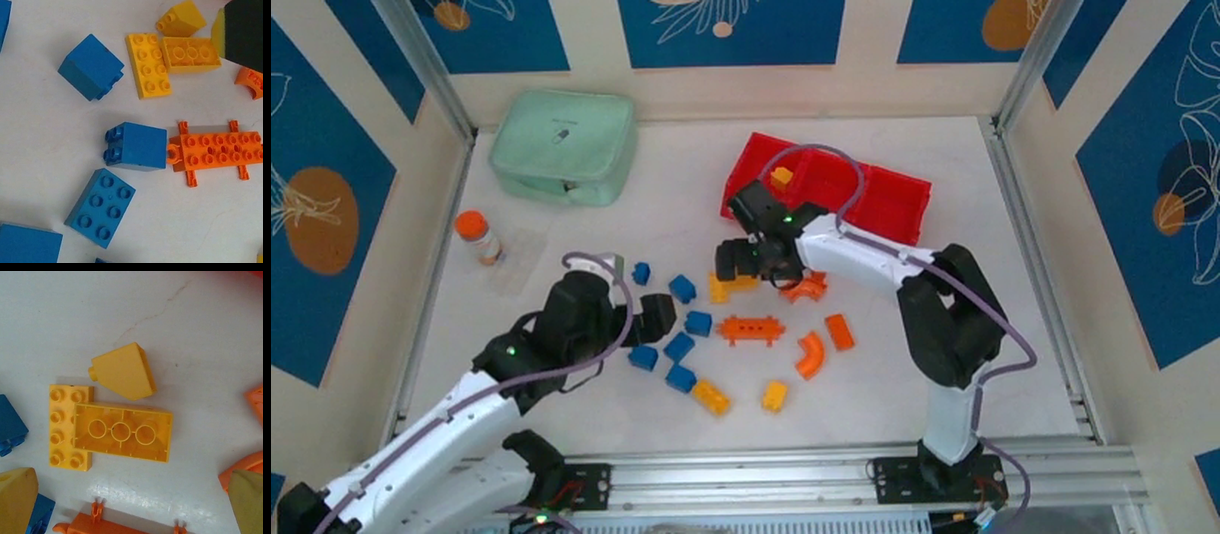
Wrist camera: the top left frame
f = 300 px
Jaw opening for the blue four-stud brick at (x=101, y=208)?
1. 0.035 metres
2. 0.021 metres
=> 1. 0.035 metres
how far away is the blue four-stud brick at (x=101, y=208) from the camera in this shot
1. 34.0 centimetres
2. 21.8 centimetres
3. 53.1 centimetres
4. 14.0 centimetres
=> 2. 21.8 centimetres
